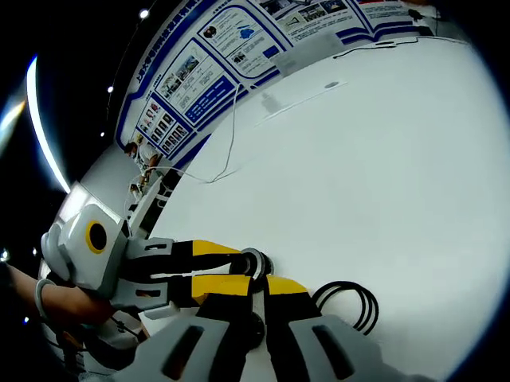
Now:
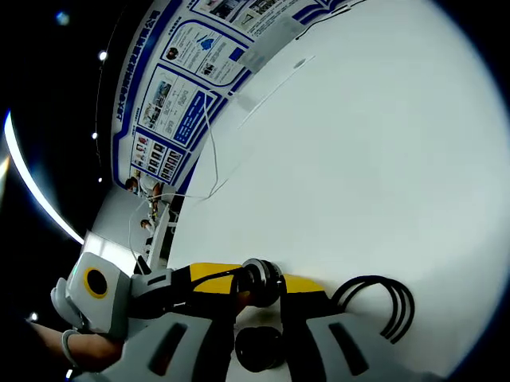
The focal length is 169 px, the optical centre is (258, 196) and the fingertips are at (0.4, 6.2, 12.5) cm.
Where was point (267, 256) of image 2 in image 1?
[261, 248]
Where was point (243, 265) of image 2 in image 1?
[242, 251]
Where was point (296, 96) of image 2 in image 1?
[321, 116]
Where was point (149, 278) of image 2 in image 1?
[148, 244]
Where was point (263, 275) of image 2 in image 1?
[260, 264]
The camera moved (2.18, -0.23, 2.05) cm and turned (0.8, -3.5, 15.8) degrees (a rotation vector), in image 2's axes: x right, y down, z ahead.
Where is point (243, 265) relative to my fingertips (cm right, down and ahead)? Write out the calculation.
Same point in image 1: (242, 251)
Lens distortion: small
With the camera's turn undone = (242, 251) rotated by (-0.8, 3.5, -15.8) degrees = (268, 254)
Disparity in x = 268 - 243 = 25 px
Pixels from centre = 268 - 258 = 10 px
Depth = (focal length * move right - pixels from centre * move ahead) / disparity = (169 * 2.18 - 10 * 2.05) / 25 = (368.42 - 20.5) / 25 = 347.92 / 25 = 13.9 cm
Right of the camera ≈ -1.3 cm
Down from the camera ≈ 6.0 cm
From the fingertips = (right, down, depth) - fingertips = (-1.3, 6.0, 13.9) - (0.4, 6.2, 12.5) = (-1.7, -0.2, 1.4) cm
Between the fingers? maybe
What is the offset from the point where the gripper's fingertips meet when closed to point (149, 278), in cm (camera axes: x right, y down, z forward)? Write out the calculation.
Same point in image 1: (148, 244)
Lens distortion: too large to triangulate
Depth ≈ 13.2 cm
Right of the camera ≈ -11.2 cm
Down from the camera ≈ 8.5 cm
From the fingertips = (right, down, depth) - fingertips = (-11.2, 8.5, 13.2) - (0.4, 6.2, 12.5) = (-11.6, 2.3, 0.7) cm
Between the fingers? no
